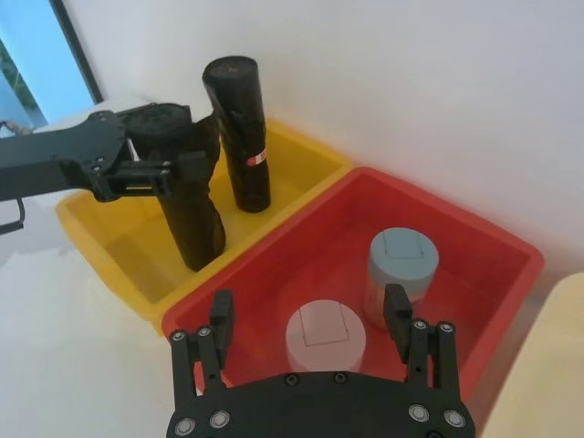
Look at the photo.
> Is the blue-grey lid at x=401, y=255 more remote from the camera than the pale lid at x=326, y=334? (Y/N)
Y
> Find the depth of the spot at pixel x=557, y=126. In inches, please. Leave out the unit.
9.6
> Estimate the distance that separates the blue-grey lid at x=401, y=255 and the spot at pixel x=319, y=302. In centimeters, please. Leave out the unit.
7.1
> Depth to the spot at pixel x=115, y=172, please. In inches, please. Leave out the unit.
8.9
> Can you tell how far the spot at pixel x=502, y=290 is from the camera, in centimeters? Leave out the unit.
30.0
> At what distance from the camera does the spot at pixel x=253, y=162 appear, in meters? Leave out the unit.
0.357
